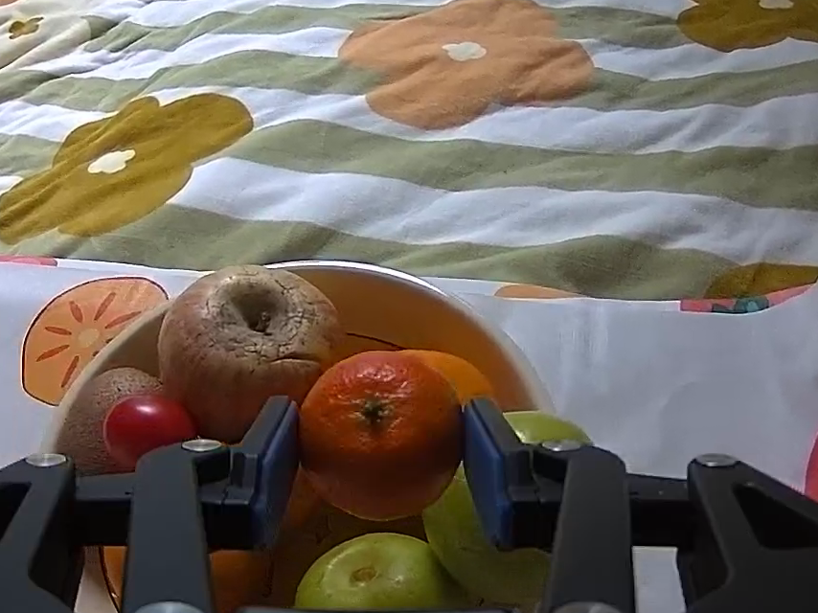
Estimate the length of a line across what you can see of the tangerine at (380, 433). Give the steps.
True size ≈ 3.4 cm
Endpoints: (380, 351), (380, 520)
Size in pixels = 520 - 351 = 169 px
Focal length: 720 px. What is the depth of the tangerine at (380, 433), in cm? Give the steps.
Distance = focal length * true size / size in pixels = 720 * 3.4 / 169 = 14.5 cm
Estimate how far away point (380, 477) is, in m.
0.130
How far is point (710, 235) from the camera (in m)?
0.552
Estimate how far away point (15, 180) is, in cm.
76.5
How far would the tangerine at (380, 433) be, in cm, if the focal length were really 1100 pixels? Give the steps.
Distance = focal length * true size / size in pixels = 1100 * 3.4 / 169 = 22.1 cm
